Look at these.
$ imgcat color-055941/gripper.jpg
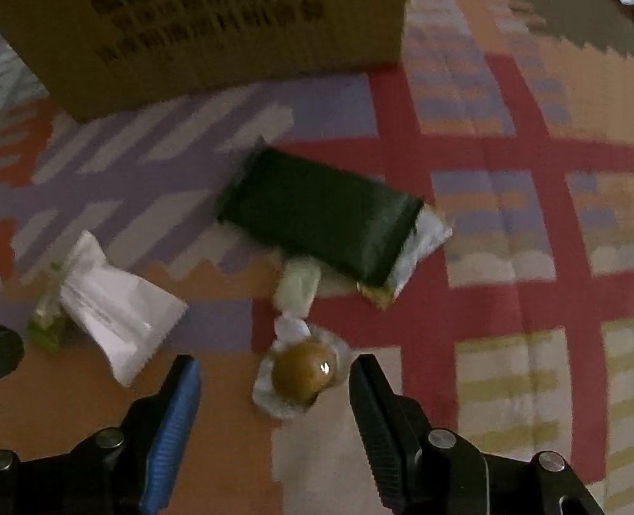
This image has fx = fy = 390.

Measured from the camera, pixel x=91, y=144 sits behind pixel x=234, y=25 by 46 mm.
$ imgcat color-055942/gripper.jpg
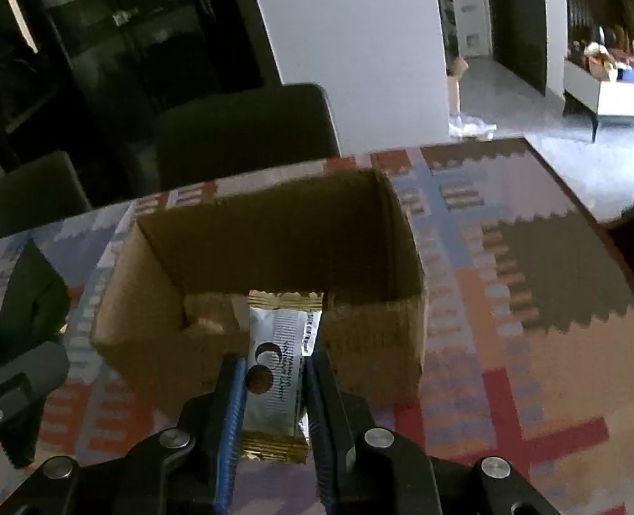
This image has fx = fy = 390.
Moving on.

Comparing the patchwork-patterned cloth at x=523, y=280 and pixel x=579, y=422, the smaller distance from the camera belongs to pixel x=579, y=422.
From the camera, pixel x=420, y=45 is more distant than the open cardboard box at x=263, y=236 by 827 mm.
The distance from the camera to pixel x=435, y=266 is 429 mm.
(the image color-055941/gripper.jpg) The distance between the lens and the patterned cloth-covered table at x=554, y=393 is 152 mm.
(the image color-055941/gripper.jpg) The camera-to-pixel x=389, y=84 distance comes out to 220 mm.
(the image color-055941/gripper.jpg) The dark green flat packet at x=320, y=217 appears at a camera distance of 175 mm.
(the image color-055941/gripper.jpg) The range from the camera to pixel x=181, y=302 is 178 mm.
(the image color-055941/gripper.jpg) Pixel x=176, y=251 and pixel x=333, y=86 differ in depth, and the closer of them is pixel x=176, y=251.
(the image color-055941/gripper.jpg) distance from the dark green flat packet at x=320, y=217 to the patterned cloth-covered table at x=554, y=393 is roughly 141 mm
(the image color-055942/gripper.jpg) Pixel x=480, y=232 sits 452 mm from the camera.
